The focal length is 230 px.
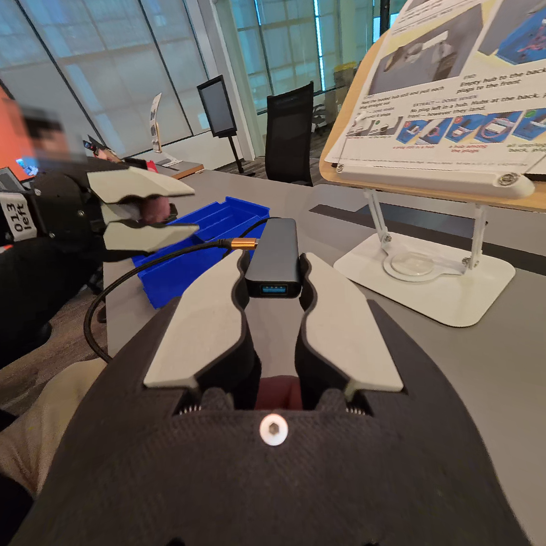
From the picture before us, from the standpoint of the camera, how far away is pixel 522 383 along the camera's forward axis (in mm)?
229

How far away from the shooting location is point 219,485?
0.04 metres

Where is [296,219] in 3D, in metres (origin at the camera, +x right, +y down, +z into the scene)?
(0.067, -0.153, 0.654)

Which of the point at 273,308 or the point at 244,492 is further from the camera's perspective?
the point at 273,308

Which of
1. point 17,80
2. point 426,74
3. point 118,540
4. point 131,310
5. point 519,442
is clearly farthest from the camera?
point 17,80

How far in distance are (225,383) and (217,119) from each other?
1.99m

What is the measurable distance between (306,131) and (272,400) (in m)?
1.25

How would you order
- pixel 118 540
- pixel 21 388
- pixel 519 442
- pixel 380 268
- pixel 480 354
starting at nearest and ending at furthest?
1. pixel 118 540
2. pixel 519 442
3. pixel 480 354
4. pixel 380 268
5. pixel 21 388

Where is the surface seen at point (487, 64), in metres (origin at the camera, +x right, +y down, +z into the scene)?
(0.226, -0.220, 0.241)

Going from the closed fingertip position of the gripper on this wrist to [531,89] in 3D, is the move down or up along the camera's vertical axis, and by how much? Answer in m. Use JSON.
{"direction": "up", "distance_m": 0.160}

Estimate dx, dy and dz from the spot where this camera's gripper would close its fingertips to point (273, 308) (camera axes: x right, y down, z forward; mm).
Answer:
(0, 71, 254)

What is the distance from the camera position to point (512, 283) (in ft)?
1.05

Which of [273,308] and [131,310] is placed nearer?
[273,308]

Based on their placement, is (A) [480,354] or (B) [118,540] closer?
(B) [118,540]

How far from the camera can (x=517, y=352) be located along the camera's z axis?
252mm

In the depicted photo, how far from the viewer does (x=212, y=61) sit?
14.072ft

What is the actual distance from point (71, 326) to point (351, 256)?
219.7cm

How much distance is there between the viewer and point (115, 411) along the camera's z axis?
5.6 cm

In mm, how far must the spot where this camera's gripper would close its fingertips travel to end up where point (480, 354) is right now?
281

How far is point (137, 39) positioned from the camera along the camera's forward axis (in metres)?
3.69

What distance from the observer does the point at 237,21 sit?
415.0 centimetres

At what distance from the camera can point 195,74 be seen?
4258mm

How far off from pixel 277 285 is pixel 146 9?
5.79 meters

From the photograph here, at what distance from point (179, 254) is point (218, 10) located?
5.71m

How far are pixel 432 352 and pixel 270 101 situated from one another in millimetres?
1576

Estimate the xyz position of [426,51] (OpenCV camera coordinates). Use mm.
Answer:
(196, -283, 293)

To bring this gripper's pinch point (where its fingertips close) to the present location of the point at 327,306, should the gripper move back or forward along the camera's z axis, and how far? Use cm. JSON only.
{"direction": "back", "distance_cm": 5.6}
